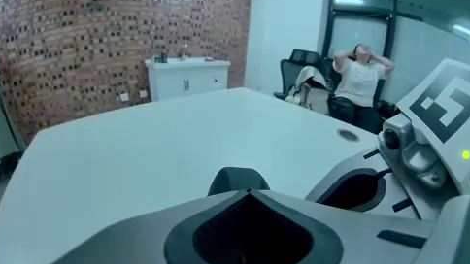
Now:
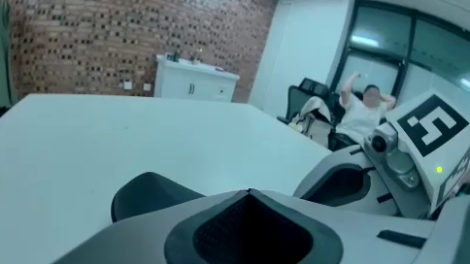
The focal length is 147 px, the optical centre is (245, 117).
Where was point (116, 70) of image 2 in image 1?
[109, 85]
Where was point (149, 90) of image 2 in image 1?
[145, 96]
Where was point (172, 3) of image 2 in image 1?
[147, 6]
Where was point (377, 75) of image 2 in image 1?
[366, 33]
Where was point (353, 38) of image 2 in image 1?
[337, 0]
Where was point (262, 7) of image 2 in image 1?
out of view
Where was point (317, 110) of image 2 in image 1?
[311, 78]
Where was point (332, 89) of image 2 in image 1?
[324, 55]
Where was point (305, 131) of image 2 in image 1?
[303, 102]
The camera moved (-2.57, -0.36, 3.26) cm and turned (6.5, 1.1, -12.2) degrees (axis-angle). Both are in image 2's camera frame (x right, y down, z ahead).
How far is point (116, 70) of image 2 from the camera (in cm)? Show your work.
In image 1: (109, 85)
Lens distortion: too large to triangulate
Depth: about 135.4 cm
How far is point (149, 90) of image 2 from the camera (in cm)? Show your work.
In image 1: (145, 96)
Lens distortion: too large to triangulate
Depth: about 172.7 cm
